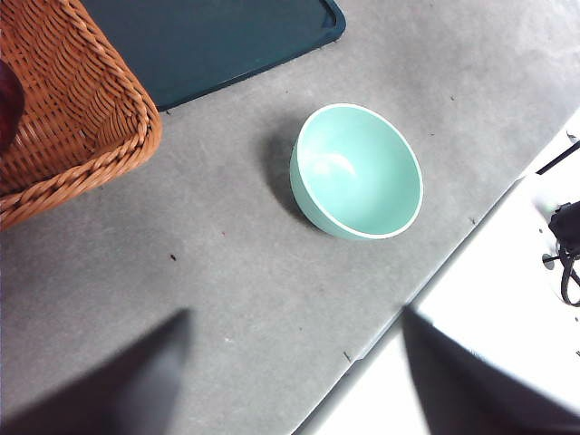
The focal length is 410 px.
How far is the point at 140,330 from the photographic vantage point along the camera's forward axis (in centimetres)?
27.9

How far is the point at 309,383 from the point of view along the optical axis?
1.035 feet

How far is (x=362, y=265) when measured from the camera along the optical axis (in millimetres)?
373

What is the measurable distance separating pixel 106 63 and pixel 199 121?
0.316ft

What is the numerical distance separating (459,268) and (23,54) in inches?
16.42

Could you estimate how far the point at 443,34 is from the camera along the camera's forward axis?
547mm

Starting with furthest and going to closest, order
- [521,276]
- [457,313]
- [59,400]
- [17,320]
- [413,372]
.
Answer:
[521,276], [457,313], [17,320], [413,372], [59,400]

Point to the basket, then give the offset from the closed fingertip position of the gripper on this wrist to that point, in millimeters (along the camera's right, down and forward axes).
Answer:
(82, 127), offset (-153, -94, 172)

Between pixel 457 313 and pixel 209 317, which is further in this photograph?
pixel 457 313

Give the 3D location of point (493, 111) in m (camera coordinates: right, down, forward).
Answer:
(0.255, -0.139, 0.537)

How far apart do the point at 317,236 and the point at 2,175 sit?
0.234 m

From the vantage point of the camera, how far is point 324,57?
44.0 centimetres

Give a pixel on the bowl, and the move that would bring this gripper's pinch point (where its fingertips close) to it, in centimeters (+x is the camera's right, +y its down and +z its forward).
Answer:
(358,173), offset (5.9, -7.3, 27.5)

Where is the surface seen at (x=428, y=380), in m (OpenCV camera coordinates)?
(0.030, 0.037, 0.095)

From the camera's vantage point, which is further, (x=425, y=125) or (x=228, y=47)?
(x=425, y=125)

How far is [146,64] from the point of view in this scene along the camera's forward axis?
1.125 feet

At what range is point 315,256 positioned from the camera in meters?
0.356

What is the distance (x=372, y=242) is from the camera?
0.387 metres

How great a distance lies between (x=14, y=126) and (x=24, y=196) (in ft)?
0.188
